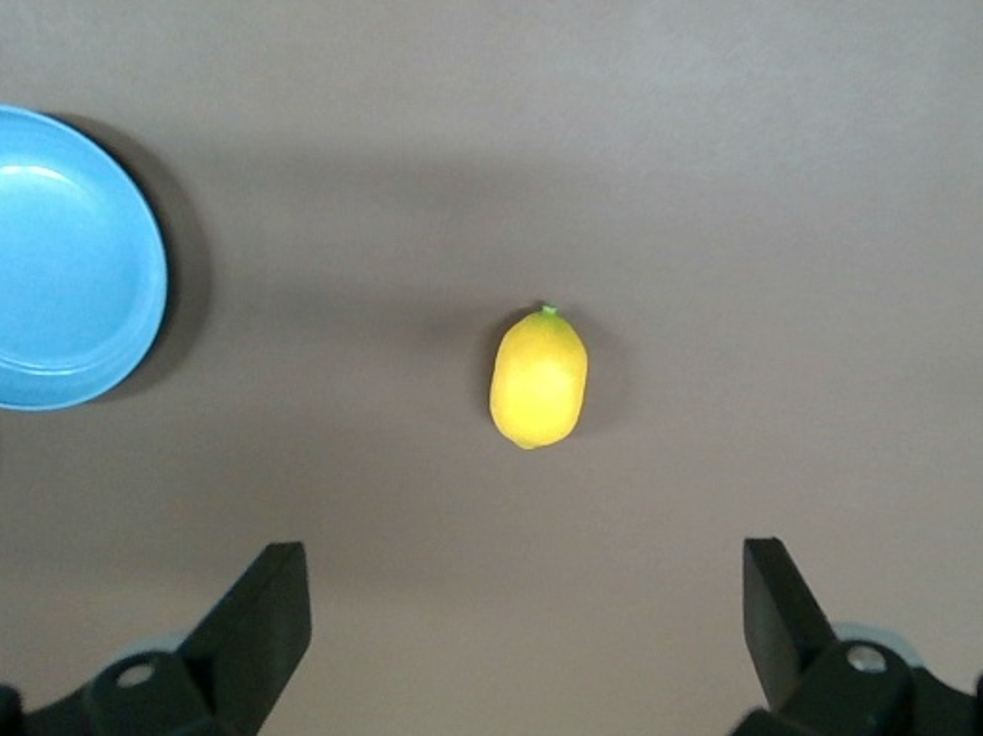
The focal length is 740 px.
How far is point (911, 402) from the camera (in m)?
0.51
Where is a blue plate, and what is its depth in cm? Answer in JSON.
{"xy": [64, 268], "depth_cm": 48.4}
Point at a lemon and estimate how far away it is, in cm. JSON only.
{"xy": [540, 377], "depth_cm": 44.3}
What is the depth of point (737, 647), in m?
0.55
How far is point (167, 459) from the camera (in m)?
0.52
